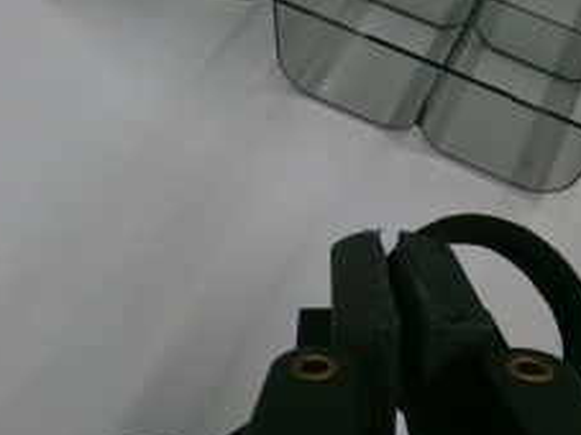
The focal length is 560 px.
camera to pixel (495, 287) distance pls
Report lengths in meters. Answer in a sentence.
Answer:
Measured from the camera, pixel (495, 287) is 0.196 m away.
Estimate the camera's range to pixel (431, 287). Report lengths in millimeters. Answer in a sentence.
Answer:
From where the picture was taken, pixel (431, 287) is about 85 mm away.
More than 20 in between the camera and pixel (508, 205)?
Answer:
no
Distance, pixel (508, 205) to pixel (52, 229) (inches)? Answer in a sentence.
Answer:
Between pixel (508, 205) and pixel (52, 229), the distance is 6.7 in.
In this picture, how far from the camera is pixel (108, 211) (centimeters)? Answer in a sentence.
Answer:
From the viewpoint of this photo, pixel (108, 211) is 21.0 cm away.
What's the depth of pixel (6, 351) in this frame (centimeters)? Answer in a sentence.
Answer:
Looking through the camera, pixel (6, 351) is about 18.9 cm away.
